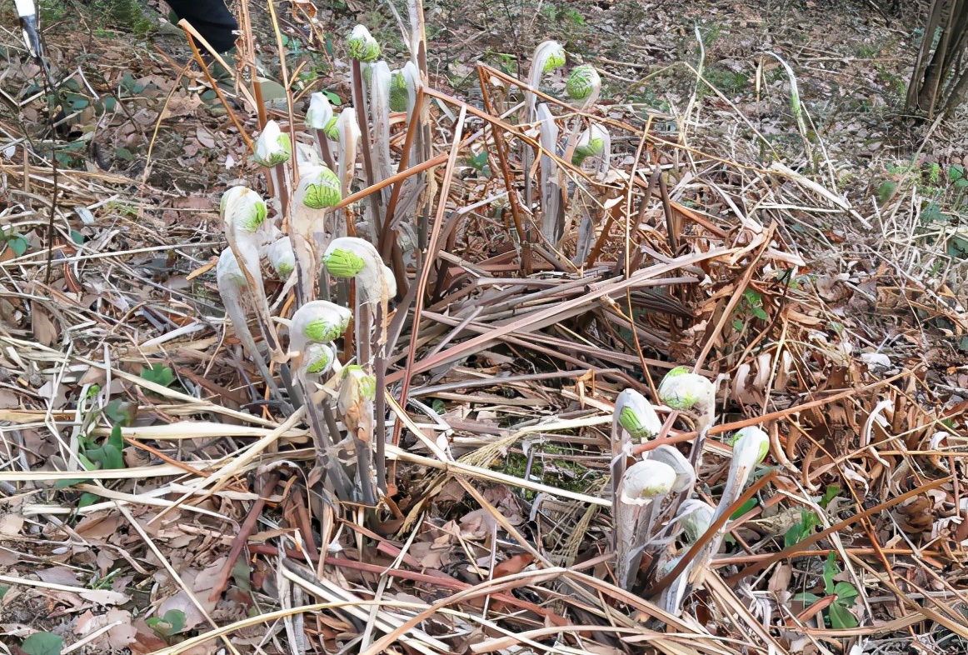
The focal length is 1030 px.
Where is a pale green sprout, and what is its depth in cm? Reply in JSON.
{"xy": [316, 364], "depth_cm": 78.4}
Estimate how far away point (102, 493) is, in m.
0.90
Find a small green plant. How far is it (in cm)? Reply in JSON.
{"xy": [840, 600], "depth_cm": 94.7}
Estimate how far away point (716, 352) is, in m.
1.12
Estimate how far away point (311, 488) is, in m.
0.93
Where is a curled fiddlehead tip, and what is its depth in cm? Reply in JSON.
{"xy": [686, 391], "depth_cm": 75.5}
